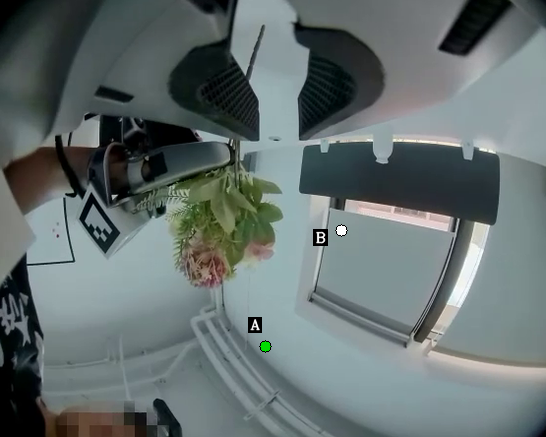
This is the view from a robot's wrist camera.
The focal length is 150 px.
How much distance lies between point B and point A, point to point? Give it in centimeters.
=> 132.4 cm.
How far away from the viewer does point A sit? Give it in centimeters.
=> 119.7 cm.
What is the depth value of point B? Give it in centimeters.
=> 82.8 cm.
